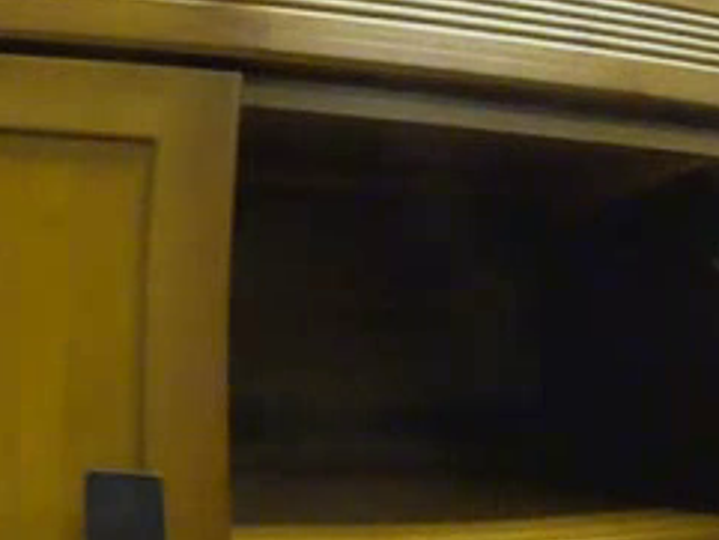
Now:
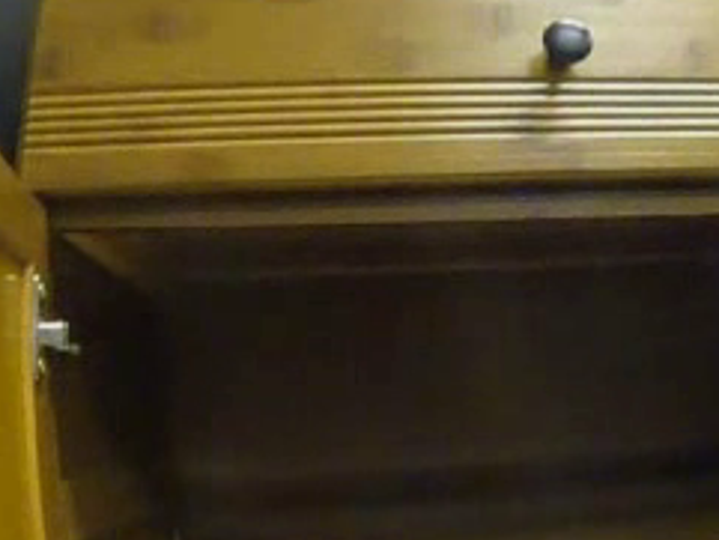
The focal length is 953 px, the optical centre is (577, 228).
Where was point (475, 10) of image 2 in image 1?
out of view
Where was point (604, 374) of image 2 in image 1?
[329, 316]
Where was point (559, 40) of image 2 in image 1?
out of view
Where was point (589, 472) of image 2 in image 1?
[299, 425]
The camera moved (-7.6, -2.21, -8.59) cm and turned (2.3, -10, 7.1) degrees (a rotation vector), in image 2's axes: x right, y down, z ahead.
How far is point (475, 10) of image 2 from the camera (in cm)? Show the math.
Match in image 1: out of view, so can't triangulate
Estimated depth ≈ 51.0 cm
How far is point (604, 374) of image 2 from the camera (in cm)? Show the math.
Match in image 1: (329, 316)
Lens distortion: too large to triangulate
Estimated depth ≈ 82.7 cm
